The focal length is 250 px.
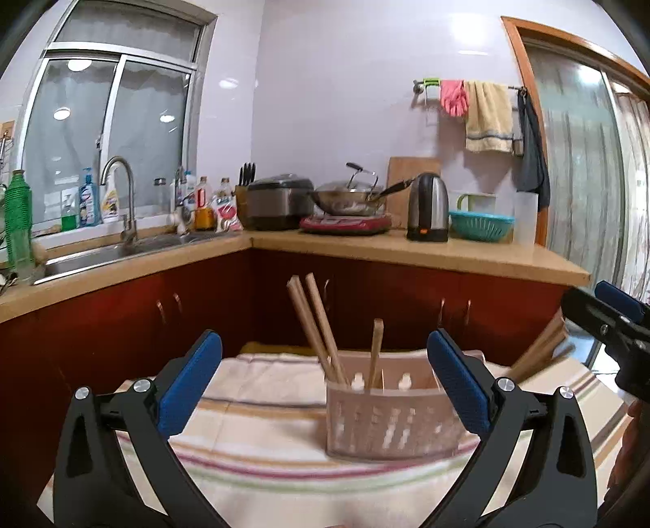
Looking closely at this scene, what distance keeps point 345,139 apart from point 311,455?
4.467 feet

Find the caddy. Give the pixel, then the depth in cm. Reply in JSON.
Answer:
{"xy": [390, 423], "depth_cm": 22.2}

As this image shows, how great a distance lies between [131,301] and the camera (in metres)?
0.512

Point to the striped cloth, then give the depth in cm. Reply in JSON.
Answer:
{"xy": [259, 443], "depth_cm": 27.8}

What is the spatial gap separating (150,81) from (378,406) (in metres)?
1.827

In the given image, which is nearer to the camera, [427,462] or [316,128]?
[427,462]

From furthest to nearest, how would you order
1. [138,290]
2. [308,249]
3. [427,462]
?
[308,249]
[138,290]
[427,462]

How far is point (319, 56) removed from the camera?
3.879 ft

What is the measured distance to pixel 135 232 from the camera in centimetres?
85.1

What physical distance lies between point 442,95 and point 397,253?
811 mm

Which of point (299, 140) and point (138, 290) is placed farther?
point (299, 140)

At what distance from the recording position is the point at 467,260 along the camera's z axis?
57.1 cm

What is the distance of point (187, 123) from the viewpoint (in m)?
1.191

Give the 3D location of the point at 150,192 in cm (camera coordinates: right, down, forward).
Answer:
(-100.1, -39.7, 113.3)

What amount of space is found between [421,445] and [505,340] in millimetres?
517

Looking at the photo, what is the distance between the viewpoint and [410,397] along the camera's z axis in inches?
8.12

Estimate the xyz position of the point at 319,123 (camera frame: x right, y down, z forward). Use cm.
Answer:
(-3.8, -80.7, 129.6)

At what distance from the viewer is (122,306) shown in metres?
0.485

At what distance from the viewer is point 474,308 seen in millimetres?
592
